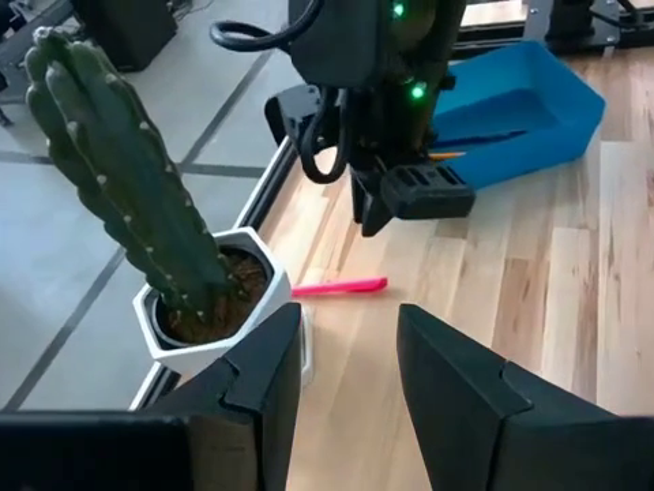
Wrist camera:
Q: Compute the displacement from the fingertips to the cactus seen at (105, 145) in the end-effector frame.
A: Left by 13 centimeters, up by 3 centimeters, forward by 16 centimeters
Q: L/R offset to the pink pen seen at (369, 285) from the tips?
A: Right by 5 centimeters
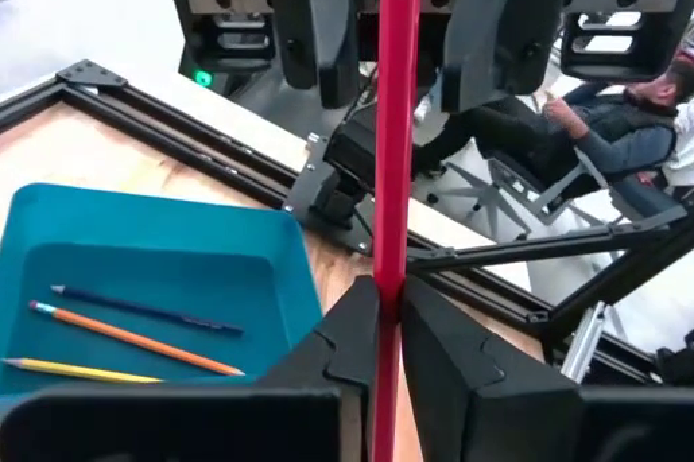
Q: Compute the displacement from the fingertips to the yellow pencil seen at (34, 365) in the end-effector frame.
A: Left by 26 centimeters, down by 16 centimeters, forward by 18 centimeters
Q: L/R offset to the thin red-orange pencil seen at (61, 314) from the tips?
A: Left by 26 centimeters
